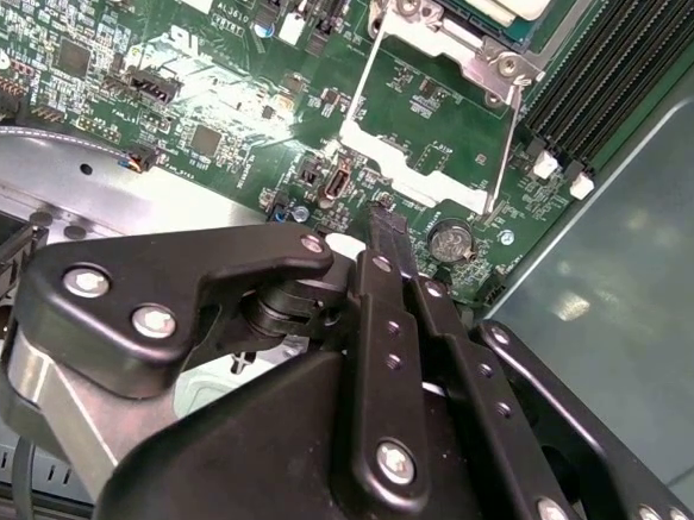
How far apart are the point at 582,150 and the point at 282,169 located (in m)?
0.131

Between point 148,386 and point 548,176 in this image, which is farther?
point 548,176

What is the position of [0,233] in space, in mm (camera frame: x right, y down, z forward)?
(-124, -9, 166)

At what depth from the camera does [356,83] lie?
0.630ft

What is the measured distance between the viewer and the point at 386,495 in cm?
6.0

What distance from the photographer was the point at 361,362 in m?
0.083

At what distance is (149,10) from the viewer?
176 mm

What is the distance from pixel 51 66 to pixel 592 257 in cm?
23.7

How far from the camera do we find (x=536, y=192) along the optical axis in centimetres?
22.0

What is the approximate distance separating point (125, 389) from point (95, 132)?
0.554 feet

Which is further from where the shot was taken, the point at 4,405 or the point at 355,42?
the point at 355,42

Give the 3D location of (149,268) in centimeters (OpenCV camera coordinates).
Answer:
(-3.5, 0.1, 8.3)

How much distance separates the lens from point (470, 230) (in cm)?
22.8

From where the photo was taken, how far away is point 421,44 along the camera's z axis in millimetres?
176

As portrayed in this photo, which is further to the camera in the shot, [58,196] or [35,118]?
[58,196]

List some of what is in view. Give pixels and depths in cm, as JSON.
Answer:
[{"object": "circuit board", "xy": [198, 86], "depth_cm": 19.1}, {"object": "open cpu cover", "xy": [363, 104], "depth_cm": 19.7}]

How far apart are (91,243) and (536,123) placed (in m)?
0.179

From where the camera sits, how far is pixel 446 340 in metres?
0.107
